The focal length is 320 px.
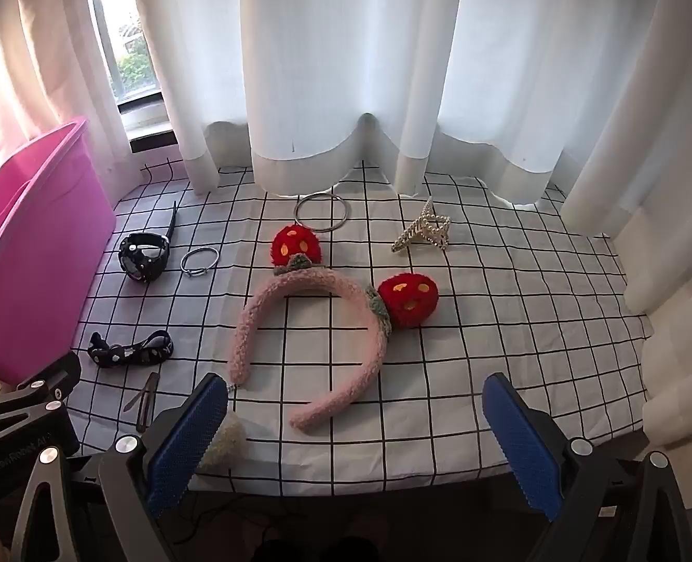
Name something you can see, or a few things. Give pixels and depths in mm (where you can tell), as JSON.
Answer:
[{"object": "bin", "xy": [26, 252]}, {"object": "headband", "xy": [376, 344], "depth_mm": 294}, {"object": "watch", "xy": [144, 255]}, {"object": "ring", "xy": [322, 211]}]

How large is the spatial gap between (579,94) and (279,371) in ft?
1.678

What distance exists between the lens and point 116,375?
0.946 feet

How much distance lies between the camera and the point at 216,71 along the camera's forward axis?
34.1 centimetres

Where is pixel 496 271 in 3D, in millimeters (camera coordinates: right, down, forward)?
(193, -14, 379)

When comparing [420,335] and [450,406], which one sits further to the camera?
[420,335]

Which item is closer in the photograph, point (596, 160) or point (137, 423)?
point (137, 423)

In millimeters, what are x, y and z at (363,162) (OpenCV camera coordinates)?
(28, -192, 493)

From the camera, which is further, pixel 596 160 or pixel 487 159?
pixel 487 159

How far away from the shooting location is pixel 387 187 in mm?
460

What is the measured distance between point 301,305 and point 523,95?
1.315 feet

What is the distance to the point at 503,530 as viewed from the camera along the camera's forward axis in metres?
0.735

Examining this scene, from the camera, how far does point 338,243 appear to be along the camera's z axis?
1.302ft

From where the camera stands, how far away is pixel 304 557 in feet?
2.284

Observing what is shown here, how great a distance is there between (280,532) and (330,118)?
1.065 metres

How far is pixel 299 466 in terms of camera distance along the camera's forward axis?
0.251m

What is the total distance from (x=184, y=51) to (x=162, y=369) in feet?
1.250

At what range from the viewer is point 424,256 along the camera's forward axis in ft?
1.275
